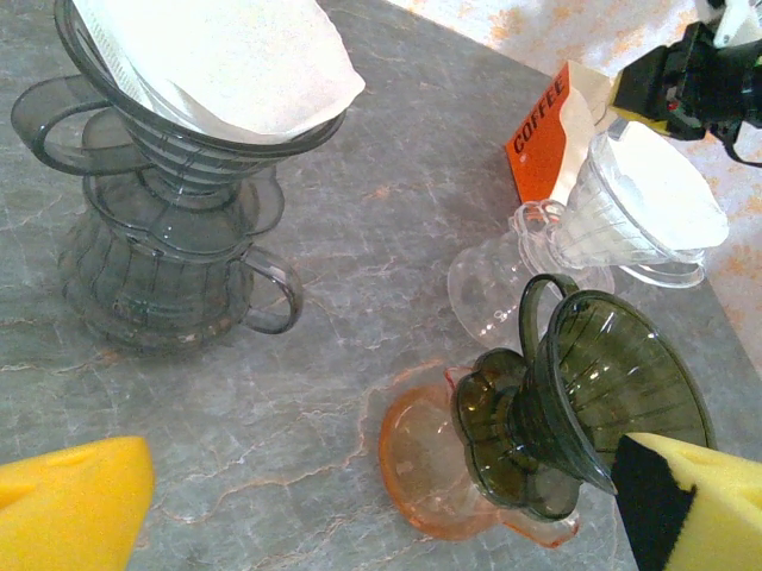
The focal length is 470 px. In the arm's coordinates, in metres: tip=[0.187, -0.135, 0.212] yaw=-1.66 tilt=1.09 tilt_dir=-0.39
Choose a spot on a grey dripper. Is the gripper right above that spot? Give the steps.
Grey dripper: at (166, 202)
Spot straight below the gripper: (194, 532)
Offset right in the image: about -0.056 m
Offset up in the image: about 0.128 m
Image right, in the arm's axes = (cos(yaw), sin(yaw)) = (cos(-1.66), sin(-1.66)) = (-0.089, -0.996)
Image up, in the arm's axes = (-sin(yaw), cos(yaw)) = (0.996, -0.089)
Move = offset right * image right + offset up * image up = -0.056 * (-0.089, -0.996) + 0.128 * (0.996, -0.089) = (0.132, 0.044) m
New position = tip + move = (0.187, -0.135) + (0.132, 0.044) = (0.319, -0.091) m
Distance to move = sqrt(0.132^2 + 0.044^2) = 0.139 m
Lined up (within 0.02 m)? 0.139 >= 0.02, so no
